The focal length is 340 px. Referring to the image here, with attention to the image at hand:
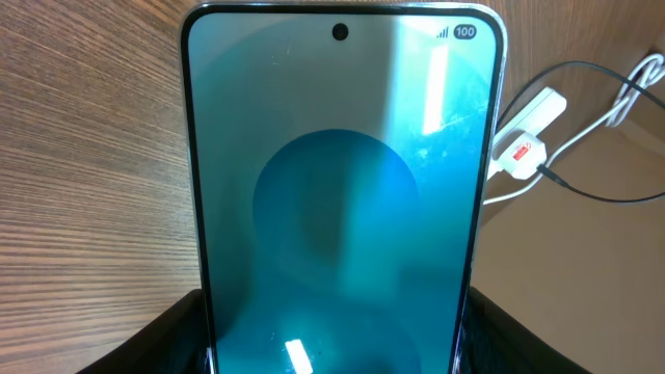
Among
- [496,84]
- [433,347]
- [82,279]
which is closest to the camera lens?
[496,84]

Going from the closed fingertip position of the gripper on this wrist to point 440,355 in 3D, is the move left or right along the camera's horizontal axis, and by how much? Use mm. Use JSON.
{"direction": "right", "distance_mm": 31}

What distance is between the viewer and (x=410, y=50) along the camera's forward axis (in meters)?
0.072

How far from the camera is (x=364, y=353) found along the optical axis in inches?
3.74

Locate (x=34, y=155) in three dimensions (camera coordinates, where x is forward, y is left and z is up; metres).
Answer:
(0.143, 0.128, 0.014)

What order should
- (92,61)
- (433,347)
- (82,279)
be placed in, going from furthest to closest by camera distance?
(82,279) → (92,61) → (433,347)

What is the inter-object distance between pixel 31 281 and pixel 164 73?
0.491 feet

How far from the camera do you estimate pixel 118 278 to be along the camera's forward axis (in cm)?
23.1

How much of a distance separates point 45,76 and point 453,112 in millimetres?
147

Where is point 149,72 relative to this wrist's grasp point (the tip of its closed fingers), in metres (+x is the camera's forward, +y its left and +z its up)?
(0.049, 0.079, 0.084)

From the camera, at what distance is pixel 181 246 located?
0.796ft

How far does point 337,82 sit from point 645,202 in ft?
2.746

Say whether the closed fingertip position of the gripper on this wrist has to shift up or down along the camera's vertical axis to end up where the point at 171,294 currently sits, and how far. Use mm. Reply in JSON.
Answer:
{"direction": "down", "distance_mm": 56}

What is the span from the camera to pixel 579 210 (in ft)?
2.309

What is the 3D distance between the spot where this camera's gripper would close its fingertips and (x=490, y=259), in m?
0.785

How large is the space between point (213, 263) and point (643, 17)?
22.12 inches

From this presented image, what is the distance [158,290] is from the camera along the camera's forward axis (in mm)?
266

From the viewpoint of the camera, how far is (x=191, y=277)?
27.9 centimetres

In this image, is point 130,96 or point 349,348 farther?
point 130,96

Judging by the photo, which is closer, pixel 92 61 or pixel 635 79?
pixel 92 61

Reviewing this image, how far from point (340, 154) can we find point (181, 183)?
152mm

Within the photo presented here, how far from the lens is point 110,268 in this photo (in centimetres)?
21.9

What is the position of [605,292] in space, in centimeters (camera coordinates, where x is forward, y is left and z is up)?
(65.3, -53.3, -20.5)

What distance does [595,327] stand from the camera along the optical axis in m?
0.650

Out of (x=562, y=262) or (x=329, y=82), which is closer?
(x=329, y=82)

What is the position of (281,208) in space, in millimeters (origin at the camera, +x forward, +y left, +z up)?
(84, 13, -5)

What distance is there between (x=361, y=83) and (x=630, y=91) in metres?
0.727
